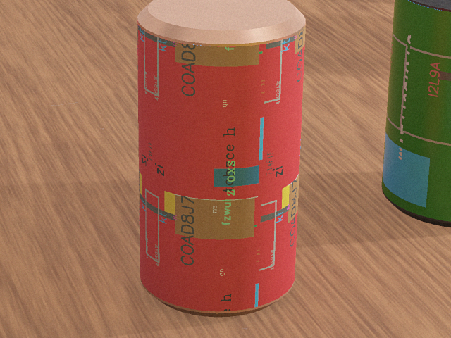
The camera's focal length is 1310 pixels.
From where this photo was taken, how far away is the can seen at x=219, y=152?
50.1 cm
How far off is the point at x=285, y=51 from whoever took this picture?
49.6 cm
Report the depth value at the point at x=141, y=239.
54.3 cm
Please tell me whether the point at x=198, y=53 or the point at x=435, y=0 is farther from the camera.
the point at x=435, y=0
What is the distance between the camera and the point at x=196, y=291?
52.7 cm
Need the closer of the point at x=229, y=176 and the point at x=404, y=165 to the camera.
the point at x=229, y=176
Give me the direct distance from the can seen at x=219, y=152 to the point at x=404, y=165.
14.2 cm
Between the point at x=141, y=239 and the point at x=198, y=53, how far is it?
9.5 cm
